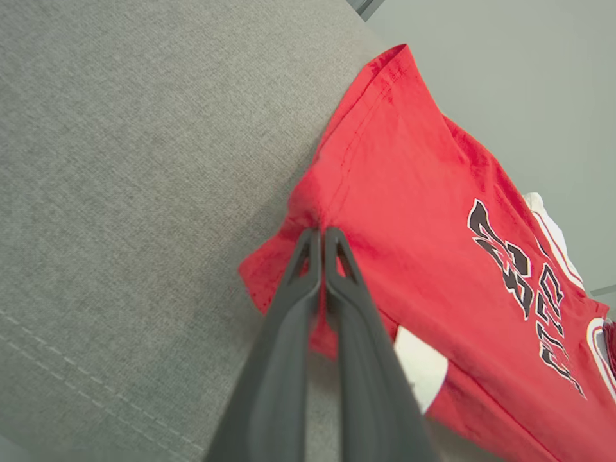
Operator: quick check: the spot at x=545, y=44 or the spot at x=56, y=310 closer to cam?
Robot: the spot at x=56, y=310
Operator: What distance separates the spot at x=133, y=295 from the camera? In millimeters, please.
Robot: approximately 130 mm
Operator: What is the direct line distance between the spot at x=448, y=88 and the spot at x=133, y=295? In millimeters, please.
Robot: approximately 745 mm
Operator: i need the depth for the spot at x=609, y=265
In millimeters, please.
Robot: approximately 753 mm
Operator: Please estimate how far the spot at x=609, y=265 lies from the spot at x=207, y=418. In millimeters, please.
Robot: approximately 1012 mm
